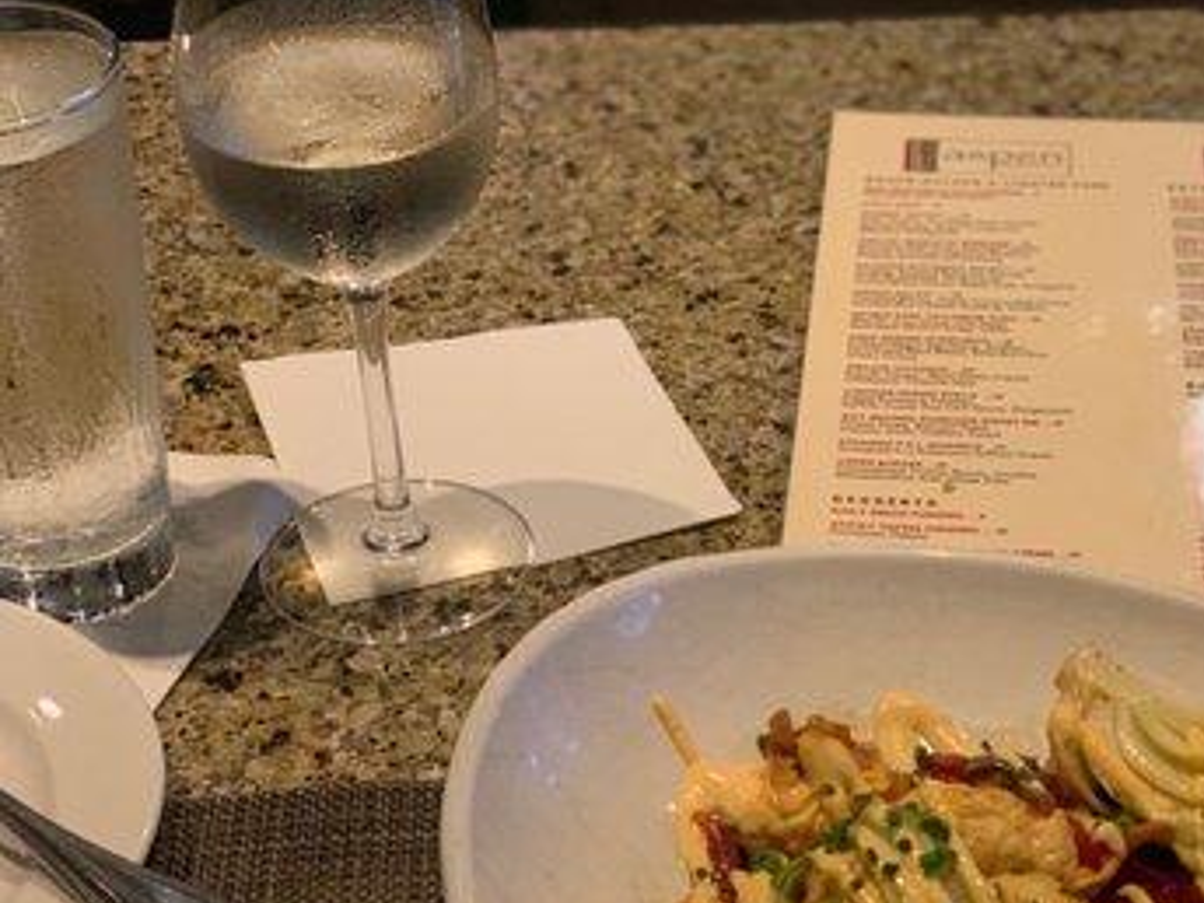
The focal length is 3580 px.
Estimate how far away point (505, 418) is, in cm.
94.6
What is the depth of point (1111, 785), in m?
0.780
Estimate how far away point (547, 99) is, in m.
1.099
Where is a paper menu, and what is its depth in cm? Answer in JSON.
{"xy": [1184, 386], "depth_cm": 95.7}
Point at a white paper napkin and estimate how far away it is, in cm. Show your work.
Location: (509, 432)
Edge pixels: (246, 386), (712, 467)
Apparent size = √((712 − 246)² + (467 − 386)²) = 473 px
True size ≈ 12.4 cm
Depth = focal length × true size ÷ apparent size = 3580 × 12.4 ÷ 473 = 93.9 cm
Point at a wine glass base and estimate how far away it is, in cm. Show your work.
Location: (404, 579)
Edge pixels: (260, 582), (533, 551)
Apparent size = √((533 − 260)² + (582 − 551)²) = 275 px
True size ≈ 6.8 cm
Depth = focal length × true size ÷ apparent size = 3580 × 6.8 ÷ 275 = 88.5 cm
